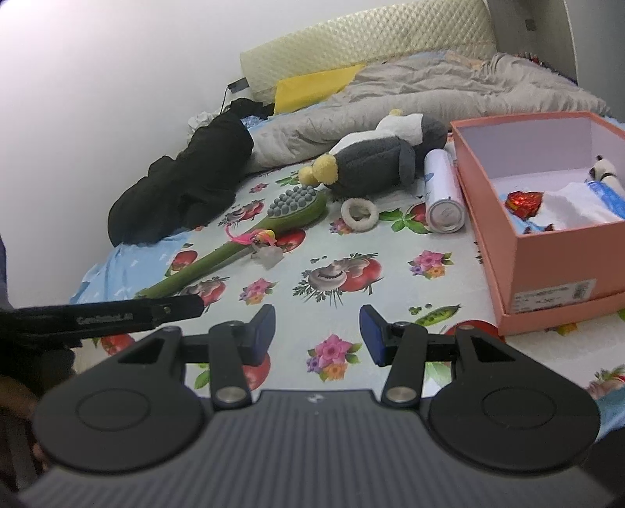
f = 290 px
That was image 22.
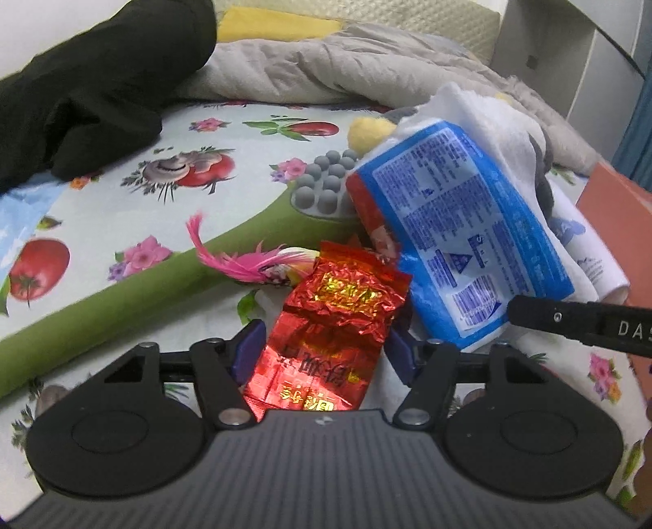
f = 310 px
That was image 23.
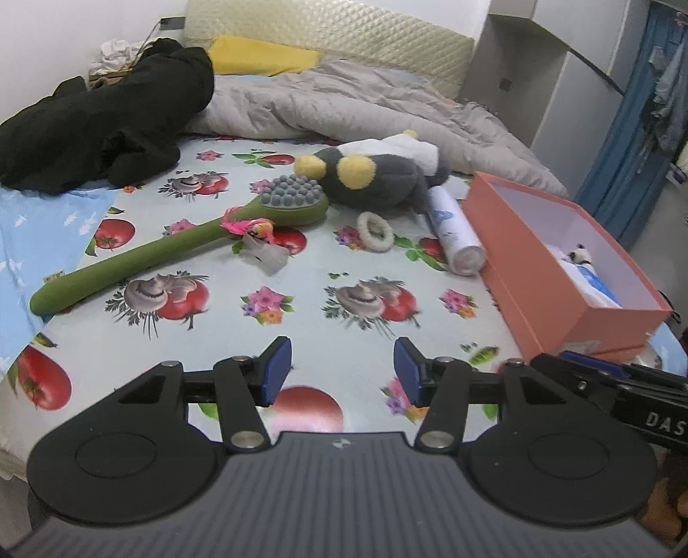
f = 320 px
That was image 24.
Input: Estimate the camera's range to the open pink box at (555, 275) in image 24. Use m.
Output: 0.333 meters.
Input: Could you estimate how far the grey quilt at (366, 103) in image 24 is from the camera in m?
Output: 0.777 meters.
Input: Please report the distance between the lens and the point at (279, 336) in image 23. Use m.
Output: 0.143 meters.
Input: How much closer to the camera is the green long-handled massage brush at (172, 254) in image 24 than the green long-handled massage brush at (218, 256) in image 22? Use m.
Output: 0.163 meters.
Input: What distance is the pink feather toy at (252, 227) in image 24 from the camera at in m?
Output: 0.402 meters.
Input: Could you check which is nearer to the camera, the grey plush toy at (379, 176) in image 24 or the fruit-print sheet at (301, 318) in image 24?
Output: The fruit-print sheet.
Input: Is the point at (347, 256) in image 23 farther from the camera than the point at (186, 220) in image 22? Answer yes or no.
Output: No.
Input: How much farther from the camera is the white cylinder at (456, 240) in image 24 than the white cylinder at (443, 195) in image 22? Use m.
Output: 0.091 meters.
